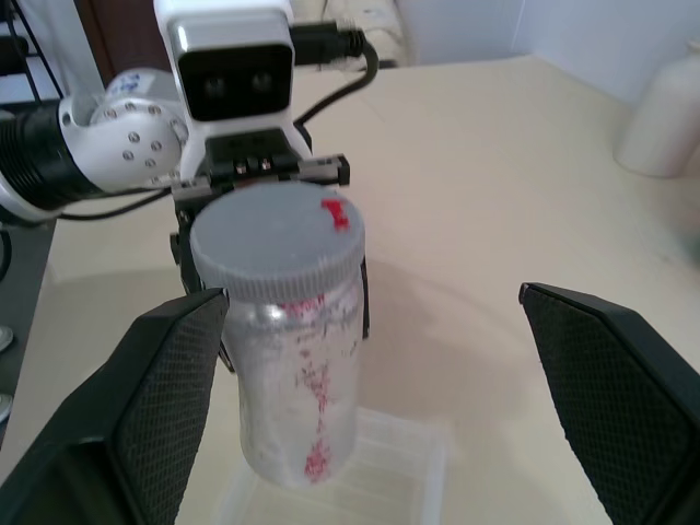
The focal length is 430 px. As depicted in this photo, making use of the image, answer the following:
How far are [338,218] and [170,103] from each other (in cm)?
16.5

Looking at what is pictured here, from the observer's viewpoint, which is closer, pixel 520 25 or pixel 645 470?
pixel 645 470

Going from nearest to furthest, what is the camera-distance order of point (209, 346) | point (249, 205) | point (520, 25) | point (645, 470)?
point (645, 470) < point (209, 346) < point (249, 205) < point (520, 25)

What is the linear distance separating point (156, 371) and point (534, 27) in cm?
94.6

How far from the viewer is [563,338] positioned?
85 mm

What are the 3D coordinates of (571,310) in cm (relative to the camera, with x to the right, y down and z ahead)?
(4.5, 0.9, 8.2)

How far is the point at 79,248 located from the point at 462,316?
0.323m

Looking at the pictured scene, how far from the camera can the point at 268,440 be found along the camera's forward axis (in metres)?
0.135

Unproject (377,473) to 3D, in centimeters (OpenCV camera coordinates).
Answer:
(2.1, 11.6, 23.5)

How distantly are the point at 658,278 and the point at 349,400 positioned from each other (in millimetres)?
352

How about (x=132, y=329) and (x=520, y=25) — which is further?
(x=520, y=25)

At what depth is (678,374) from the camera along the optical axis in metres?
0.062

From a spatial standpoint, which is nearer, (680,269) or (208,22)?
(208,22)

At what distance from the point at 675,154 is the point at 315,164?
491 mm

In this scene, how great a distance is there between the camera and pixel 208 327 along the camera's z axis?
89 millimetres

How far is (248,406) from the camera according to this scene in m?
0.131

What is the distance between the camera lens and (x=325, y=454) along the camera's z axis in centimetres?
14.2

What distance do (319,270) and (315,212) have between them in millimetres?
22

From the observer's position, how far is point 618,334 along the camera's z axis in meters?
0.070

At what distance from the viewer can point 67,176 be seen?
9.48 inches

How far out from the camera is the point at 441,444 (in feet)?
0.815

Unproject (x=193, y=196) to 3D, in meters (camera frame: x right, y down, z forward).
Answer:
(-0.054, -0.024, 0.160)

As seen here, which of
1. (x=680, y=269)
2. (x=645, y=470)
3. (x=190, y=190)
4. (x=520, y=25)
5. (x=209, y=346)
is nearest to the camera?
(x=645, y=470)
